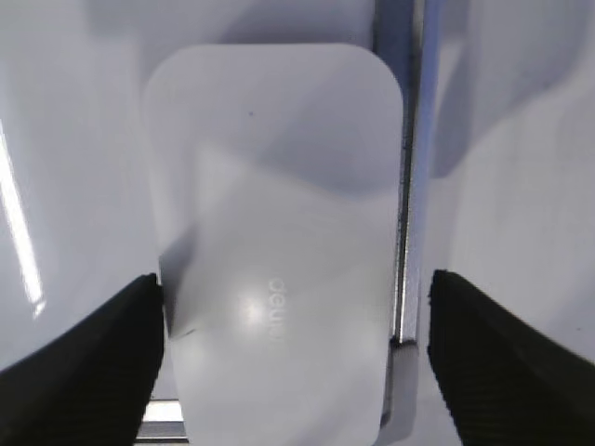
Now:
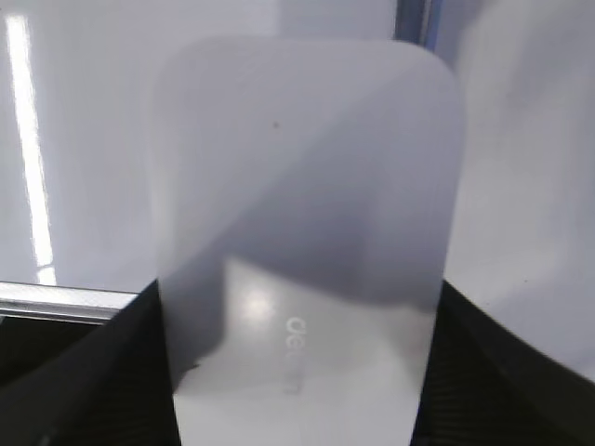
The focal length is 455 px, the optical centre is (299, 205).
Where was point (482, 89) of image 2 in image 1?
[502, 83]
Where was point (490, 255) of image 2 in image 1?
[527, 301]
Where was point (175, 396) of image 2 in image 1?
moved
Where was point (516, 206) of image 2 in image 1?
[558, 236]
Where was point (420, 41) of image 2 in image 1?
[409, 22]
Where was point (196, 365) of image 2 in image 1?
moved
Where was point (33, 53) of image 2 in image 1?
out of view
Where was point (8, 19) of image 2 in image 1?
out of view
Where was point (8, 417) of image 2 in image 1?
on the gripper
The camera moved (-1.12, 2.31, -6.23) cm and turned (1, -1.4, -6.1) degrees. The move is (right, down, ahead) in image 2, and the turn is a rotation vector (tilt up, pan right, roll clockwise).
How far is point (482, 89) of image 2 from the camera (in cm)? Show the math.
In image 1: (502, 83)
Lens distortion: small
With the camera's turn undone = (502, 83) rotated by (-1, 1.4, 6.1) degrees = (526, 113)
Parallax in x = 526 − 482 = 44 px
Pixels from centre = 526 − 299 = 227 px
Depth = (focal length × move right − pixels from centre × move ahead) ÷ parallax = (455 × (-1.12) − 227 × (-6.23)) ÷ 44 = (-509.6 − (-1414.21)) ÷ 44 = 904.61 ÷ 44 = 20.6 cm
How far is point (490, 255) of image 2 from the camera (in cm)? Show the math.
In image 1: (527, 301)
Lens distortion: small
With the camera's turn undone = (527, 301) rotated by (-1, 1.4, 6.1) degrees = (530, 335)
Parallax in y = 335 − 255 = 80 px
Pixels from centre = 335 − 205 = 130 px
Depth = (focal length × move down − pixels from centre × move ahead) ÷ parallax = (455 × 2.31 − 130 × (-6.23)) ÷ 80 = (1051.05 − (-809.9)) ÷ 80 = 1860.95 ÷ 80 = 23.3 cm
